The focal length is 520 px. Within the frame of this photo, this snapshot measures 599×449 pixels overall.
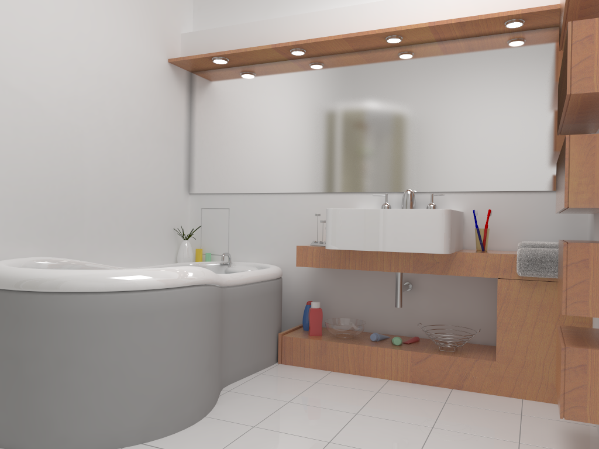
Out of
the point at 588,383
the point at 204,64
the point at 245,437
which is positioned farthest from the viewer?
the point at 204,64

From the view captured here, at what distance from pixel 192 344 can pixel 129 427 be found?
385 mm

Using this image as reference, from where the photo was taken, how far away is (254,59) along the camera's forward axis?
345 cm

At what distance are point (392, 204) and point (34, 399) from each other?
2145 millimetres

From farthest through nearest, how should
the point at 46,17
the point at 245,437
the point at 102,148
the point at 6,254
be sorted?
the point at 102,148, the point at 46,17, the point at 6,254, the point at 245,437

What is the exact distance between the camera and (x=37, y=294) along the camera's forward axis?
1861 mm

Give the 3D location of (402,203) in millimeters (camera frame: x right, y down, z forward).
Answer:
(603, -122, 3048)

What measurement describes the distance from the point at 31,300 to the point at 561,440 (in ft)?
6.87

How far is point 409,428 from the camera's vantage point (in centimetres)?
215

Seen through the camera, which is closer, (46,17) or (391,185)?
(46,17)

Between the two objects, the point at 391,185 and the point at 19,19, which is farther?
the point at 391,185

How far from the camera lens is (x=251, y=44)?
343cm

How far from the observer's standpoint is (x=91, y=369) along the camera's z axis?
187 cm

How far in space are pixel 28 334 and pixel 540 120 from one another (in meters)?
2.66

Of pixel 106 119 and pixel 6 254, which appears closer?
pixel 6 254

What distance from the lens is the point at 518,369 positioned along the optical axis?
2.55m

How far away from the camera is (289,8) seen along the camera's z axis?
3.47 metres

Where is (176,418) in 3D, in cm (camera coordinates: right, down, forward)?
(-49, 77, 206)

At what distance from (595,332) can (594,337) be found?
9 centimetres

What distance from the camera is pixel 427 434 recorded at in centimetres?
210

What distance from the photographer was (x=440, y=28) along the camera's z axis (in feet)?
9.34

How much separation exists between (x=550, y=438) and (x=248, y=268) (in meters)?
2.00

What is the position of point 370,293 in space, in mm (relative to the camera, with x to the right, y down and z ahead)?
(443, 432, 3230)
